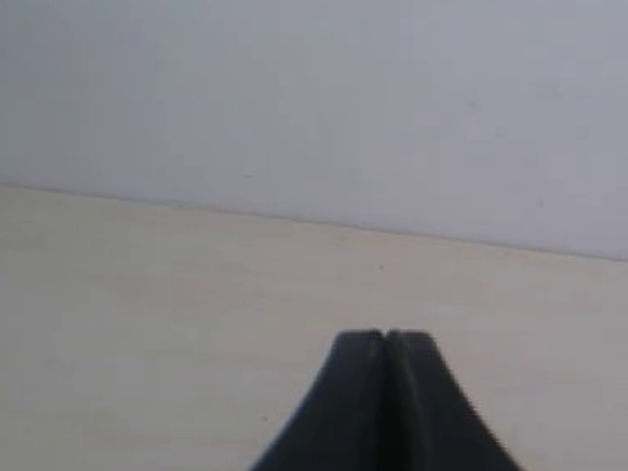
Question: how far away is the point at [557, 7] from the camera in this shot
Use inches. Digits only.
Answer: 23.4

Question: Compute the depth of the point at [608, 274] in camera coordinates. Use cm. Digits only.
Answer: 68.8

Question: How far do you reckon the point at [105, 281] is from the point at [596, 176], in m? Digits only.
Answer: 0.390

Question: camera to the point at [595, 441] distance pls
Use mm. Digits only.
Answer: 485

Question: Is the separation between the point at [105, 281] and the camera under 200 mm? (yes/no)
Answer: No.

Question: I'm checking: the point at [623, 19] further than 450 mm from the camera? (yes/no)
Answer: Yes.

